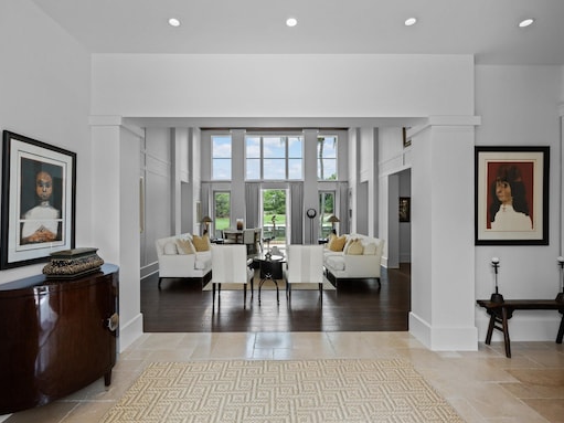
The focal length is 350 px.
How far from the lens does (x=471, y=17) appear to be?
288 centimetres

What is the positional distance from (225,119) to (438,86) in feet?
7.06

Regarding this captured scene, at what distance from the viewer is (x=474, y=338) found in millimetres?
3480

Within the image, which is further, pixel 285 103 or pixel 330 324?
pixel 330 324

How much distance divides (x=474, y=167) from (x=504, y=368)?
1888 millimetres

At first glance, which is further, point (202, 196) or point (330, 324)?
point (202, 196)

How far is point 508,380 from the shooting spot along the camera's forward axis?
287 cm

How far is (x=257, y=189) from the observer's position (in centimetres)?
1229

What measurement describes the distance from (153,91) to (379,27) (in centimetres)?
215

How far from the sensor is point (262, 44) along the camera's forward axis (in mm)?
3247

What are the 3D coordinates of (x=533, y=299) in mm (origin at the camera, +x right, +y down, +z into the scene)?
(2574, 907, 3625)

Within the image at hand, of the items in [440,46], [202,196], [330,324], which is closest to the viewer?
[440,46]

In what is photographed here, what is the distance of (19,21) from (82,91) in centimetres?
83

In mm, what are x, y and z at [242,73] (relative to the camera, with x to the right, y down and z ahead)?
(-395, -1355, 3443)

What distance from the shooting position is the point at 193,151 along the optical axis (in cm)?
1071

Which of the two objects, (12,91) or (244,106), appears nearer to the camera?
(12,91)

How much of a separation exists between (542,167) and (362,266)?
3295mm

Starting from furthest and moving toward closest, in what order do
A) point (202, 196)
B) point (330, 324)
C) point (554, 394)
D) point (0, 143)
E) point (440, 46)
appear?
point (202, 196)
point (330, 324)
point (440, 46)
point (554, 394)
point (0, 143)

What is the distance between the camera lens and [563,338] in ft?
12.2

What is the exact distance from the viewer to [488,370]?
3.04 meters

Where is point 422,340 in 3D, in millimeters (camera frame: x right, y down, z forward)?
(1462, 1352, 3659)

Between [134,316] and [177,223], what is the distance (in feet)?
18.8

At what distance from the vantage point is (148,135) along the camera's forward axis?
768 cm
